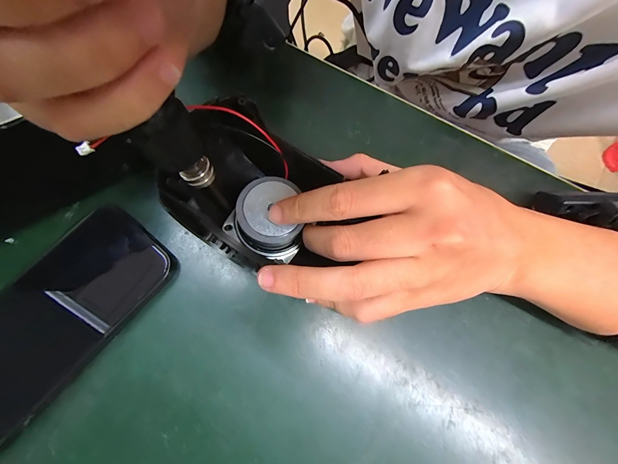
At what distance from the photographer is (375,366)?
196 millimetres

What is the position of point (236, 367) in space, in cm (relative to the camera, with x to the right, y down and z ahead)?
(-5.0, 9.3, 19.4)

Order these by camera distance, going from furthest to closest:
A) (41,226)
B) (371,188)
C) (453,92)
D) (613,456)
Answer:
(453,92) > (41,226) > (613,456) > (371,188)

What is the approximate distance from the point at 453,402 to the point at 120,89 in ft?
0.80

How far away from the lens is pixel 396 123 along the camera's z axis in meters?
0.25

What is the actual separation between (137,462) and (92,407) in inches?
1.80

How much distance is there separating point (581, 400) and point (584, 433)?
1.9cm

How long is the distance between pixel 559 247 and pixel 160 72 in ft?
0.70

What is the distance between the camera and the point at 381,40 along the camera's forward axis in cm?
26.1

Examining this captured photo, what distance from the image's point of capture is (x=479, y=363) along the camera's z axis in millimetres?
200

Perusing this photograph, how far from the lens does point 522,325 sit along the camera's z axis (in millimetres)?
210

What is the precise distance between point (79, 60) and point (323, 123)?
0.21 metres

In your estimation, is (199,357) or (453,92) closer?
(199,357)

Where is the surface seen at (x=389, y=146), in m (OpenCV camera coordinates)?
(0.071, -0.075, 0.249)

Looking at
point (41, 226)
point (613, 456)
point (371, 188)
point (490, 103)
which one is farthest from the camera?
point (490, 103)

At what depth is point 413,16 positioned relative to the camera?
223 mm

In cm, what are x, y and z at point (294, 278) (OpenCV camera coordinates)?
(-0.7, 2.2, 13.4)

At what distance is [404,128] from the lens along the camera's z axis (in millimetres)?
254

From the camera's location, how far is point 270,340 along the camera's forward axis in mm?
201

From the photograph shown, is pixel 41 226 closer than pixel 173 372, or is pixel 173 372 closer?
pixel 173 372

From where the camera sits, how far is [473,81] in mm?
265

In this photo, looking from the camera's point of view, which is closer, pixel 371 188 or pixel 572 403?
pixel 371 188

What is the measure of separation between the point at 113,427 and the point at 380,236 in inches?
8.15
